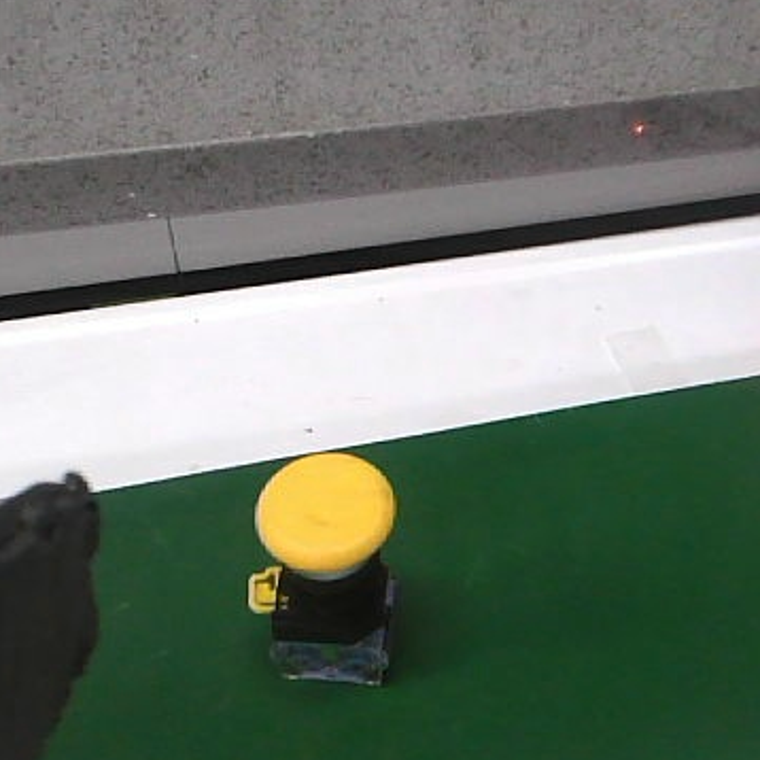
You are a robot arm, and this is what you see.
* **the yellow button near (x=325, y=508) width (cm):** 3.5
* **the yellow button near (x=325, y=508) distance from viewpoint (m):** 0.275
